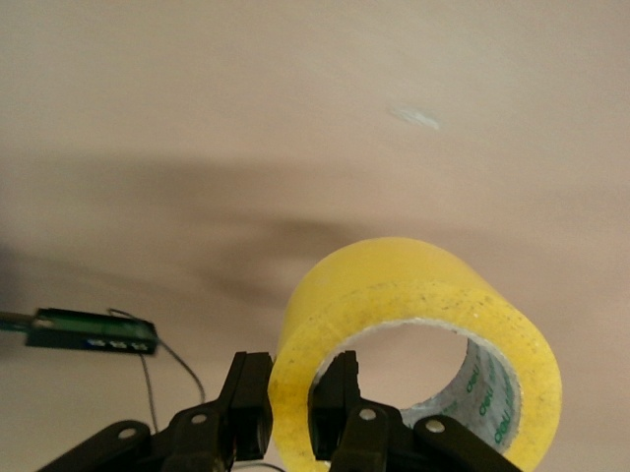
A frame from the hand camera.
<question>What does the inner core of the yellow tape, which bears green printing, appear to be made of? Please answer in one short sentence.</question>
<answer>The inner core appears to be made of cardboard.</answer>
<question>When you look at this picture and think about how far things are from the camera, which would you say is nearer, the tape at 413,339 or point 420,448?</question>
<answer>Point 420,448 is closest.</answer>
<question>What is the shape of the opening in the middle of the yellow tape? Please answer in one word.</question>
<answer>Round</answer>
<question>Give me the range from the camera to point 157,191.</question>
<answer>It's 254 mm away.</answer>
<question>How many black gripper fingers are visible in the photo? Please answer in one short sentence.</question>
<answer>There are two black gripper fingers visible.</answer>
